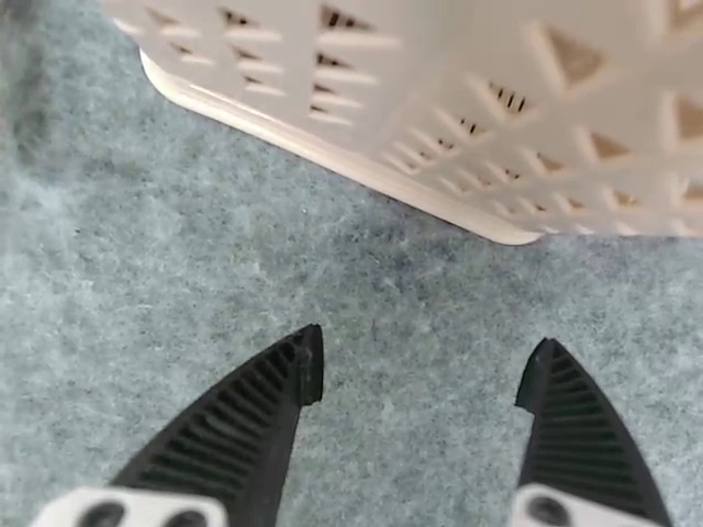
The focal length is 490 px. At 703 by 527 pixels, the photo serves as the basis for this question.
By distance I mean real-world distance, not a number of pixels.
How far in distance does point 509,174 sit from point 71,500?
3.76 inches

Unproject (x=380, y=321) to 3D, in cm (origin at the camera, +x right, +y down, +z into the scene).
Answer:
(0.6, 1.9, 16.3)

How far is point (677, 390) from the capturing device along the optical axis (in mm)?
178

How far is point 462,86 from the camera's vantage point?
0.231 ft

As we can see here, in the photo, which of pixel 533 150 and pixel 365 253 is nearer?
pixel 533 150

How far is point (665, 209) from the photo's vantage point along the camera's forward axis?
0.280 feet

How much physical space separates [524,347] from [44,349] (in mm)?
153

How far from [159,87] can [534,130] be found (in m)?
0.120

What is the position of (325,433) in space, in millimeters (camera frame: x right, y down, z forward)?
(-12, 55, 162)

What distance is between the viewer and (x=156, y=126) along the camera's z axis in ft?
0.501

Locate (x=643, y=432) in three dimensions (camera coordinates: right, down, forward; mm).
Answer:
(100, 59, 176)

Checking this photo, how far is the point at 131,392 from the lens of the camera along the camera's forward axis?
0.505ft

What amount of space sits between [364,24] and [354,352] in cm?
11.5

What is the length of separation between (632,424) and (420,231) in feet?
0.337

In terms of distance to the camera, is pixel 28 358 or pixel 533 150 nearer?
pixel 533 150

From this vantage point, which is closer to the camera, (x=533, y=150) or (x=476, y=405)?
(x=533, y=150)

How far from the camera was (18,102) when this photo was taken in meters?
0.148

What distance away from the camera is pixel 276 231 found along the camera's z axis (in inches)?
6.23

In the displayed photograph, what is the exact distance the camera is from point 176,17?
88 millimetres

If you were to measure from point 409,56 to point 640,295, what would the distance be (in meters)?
0.146

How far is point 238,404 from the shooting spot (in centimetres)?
9.8
